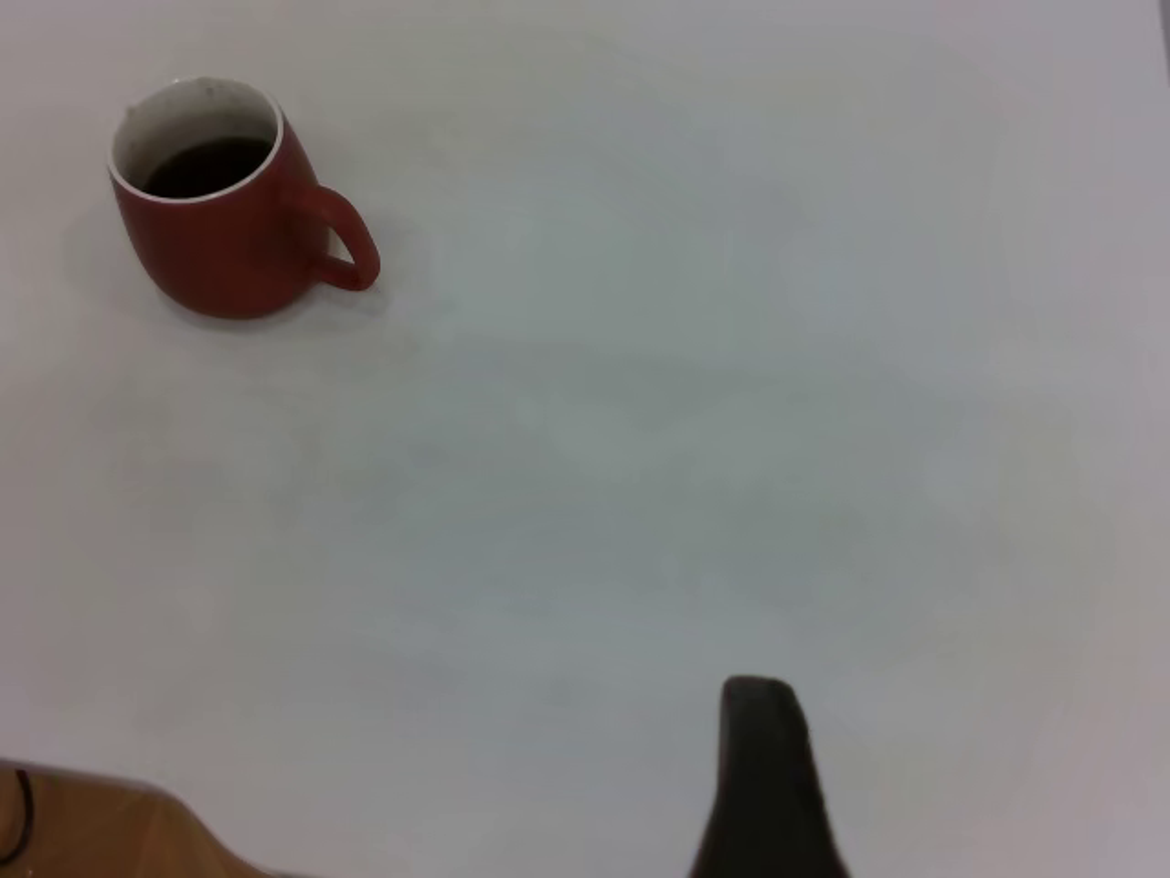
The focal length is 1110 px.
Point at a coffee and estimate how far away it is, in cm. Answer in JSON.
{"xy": [205, 169], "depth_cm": 55.3}
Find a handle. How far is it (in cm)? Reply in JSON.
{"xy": [319, 202], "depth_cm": 51.9}
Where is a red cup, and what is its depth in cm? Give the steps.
Location: (238, 251)
Endpoints: (144, 267), (305, 160)
Apparent size = √((305 − 144)² + (267 − 160)²) = 193 px
Physical size ≈ 9.4 cm
Distance from the camera = focal length × physical size / apparent size = 1110 × 9.4 / 193 = 54.1 cm
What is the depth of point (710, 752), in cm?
46.1
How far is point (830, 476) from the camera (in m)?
0.525
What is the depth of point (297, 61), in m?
0.657
